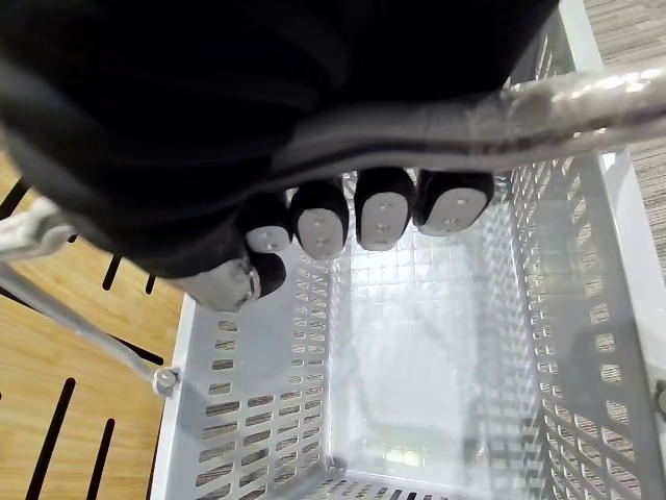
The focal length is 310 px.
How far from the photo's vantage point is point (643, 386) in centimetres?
9.4

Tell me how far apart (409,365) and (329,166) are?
0.283m

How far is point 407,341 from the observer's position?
0.314m

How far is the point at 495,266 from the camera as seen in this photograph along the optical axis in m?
0.345

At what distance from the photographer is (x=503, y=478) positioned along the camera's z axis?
0.306m

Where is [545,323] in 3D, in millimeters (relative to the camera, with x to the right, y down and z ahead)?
(152, 42, 216)

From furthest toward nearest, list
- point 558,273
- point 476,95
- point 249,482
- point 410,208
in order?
point 249,482 > point 558,273 > point 410,208 > point 476,95

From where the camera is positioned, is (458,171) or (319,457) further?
(319,457)

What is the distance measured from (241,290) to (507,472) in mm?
350

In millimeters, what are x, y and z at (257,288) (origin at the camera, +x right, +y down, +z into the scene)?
(-23, 9, 107)

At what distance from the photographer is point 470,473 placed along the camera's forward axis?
1.043 ft

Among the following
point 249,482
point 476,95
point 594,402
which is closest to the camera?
point 476,95

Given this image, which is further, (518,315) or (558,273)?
(518,315)

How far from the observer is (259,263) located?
101 millimetres

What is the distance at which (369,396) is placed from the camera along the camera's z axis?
31.1 cm

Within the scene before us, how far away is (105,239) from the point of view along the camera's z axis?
6.5cm

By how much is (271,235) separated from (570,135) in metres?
0.073

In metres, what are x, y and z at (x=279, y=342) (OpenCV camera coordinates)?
(-0.047, 0.083, 0.326)

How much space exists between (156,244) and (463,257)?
1.154ft

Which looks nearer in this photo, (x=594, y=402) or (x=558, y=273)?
(x=594, y=402)

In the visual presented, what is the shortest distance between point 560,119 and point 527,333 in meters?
0.242

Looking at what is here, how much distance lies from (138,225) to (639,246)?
14.4 cm

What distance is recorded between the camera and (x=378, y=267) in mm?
339
